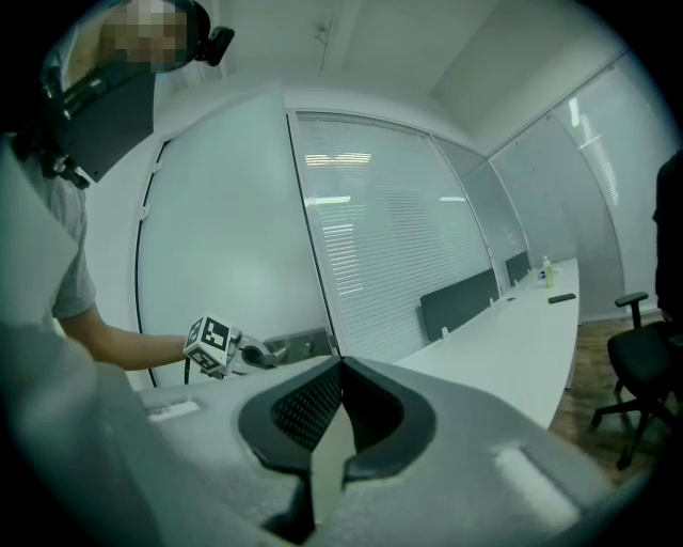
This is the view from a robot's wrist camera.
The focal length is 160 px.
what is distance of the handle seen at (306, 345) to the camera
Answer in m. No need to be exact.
approximately 0.37 meters
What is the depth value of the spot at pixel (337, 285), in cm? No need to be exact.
approximately 66 centimeters
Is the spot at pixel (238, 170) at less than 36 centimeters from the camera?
no
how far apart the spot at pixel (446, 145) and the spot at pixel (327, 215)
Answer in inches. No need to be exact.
approximately 59 inches
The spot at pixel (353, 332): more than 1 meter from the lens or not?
no
